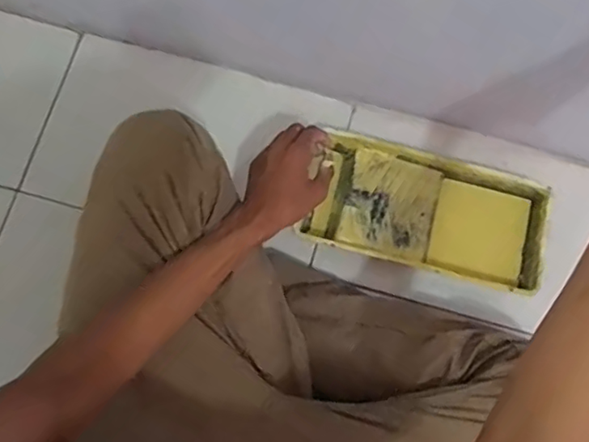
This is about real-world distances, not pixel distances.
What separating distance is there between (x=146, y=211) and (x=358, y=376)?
0.297 metres

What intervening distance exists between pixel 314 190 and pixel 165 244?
0.176m

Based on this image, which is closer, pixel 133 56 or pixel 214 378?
pixel 214 378

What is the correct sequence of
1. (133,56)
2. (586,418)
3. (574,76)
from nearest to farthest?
1. (586,418)
2. (574,76)
3. (133,56)

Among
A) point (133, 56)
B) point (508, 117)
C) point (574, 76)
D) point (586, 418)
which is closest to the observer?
point (586, 418)

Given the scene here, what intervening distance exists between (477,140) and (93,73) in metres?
0.567

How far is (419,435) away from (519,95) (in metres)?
0.419

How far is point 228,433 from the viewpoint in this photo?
0.648 m

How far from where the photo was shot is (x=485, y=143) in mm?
845

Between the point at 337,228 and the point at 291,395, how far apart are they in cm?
23.1

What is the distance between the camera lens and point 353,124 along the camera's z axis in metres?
0.866

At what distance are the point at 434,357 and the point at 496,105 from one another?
0.327m

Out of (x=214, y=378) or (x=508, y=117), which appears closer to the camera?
(x=214, y=378)

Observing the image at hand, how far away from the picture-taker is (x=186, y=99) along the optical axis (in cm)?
88.0

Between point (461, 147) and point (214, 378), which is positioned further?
point (461, 147)

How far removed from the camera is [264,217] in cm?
62.7

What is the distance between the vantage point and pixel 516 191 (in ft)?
2.575

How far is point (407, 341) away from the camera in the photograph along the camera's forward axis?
680 mm

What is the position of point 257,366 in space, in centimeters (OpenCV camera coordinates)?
(-4.1, 16.4, 66.5)

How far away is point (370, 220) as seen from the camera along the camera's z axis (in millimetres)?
781

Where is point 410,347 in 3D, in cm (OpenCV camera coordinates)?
(13.4, 14.7, 67.5)

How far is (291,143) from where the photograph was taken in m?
0.664

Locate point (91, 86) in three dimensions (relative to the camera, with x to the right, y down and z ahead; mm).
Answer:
(-293, -195, 863)
